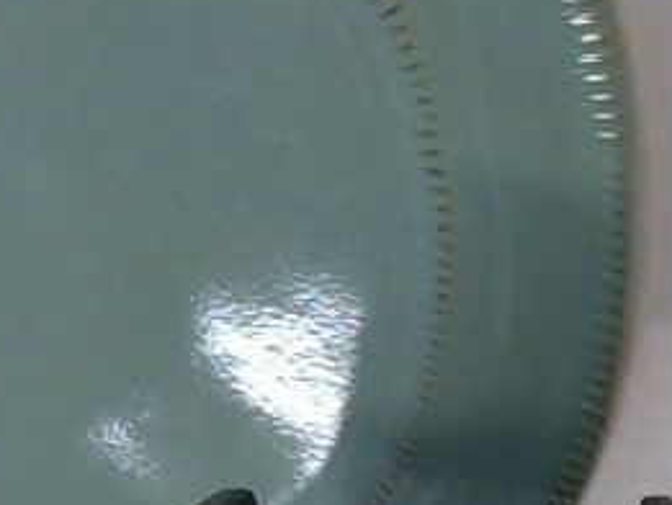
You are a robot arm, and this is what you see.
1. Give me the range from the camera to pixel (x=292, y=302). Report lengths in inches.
7.1
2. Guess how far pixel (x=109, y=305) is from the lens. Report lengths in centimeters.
19.0
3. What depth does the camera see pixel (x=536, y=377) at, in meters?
0.161
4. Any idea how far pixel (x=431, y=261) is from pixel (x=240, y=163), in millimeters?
36
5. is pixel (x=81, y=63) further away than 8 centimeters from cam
Yes
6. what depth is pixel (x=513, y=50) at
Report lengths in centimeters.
15.3
